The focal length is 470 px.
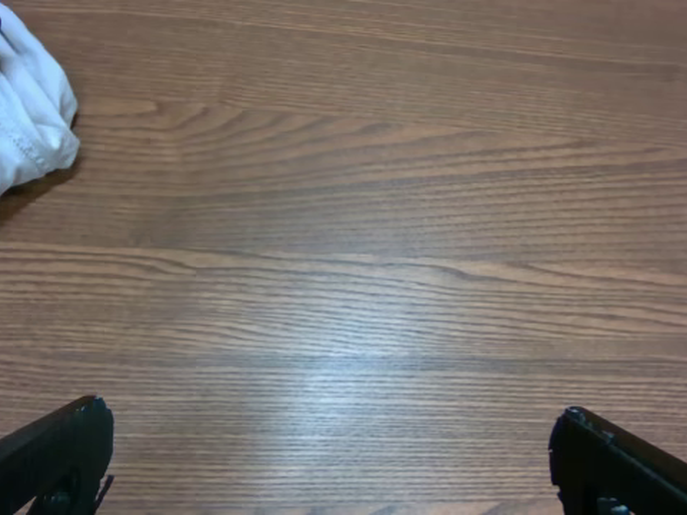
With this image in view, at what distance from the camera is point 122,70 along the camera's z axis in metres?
0.361

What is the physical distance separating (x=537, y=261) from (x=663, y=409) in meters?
0.137

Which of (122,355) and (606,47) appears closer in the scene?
(122,355)

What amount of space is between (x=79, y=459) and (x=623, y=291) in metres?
0.390

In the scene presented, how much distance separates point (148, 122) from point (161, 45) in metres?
0.077

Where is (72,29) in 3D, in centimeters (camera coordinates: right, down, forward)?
(-21.8, -18.4, 36.7)

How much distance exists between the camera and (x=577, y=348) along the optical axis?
0.342 metres

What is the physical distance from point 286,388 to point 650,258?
0.311m

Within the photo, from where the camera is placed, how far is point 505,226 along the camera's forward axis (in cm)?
36.9

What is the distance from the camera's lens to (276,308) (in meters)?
0.315

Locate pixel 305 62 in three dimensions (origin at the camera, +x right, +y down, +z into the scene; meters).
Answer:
(-0.032, -0.166, 0.394)

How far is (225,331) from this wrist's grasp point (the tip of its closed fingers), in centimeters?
22.2

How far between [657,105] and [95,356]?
1.727 ft

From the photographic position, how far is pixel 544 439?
0.314 meters

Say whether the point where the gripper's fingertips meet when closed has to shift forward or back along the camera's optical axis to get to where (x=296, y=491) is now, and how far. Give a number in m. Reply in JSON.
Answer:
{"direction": "forward", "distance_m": 0.182}

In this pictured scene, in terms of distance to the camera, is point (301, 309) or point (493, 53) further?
point (493, 53)

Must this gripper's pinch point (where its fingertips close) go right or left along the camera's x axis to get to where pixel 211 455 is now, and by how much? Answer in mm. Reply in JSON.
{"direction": "left", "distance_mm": 77}

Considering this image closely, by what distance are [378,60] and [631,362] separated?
316 millimetres

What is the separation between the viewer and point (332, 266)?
332 millimetres

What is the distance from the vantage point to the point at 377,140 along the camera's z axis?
377 millimetres

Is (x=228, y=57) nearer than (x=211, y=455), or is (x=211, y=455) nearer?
(x=211, y=455)

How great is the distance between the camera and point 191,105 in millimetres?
360

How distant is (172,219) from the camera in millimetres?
324

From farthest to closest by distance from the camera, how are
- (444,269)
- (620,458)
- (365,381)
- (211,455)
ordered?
(444,269), (365,381), (211,455), (620,458)

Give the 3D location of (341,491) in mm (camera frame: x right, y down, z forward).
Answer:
(-1, 142, 281)

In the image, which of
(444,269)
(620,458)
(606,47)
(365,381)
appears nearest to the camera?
(620,458)

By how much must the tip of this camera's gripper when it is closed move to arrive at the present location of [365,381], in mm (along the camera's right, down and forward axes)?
(17, 48, 212)
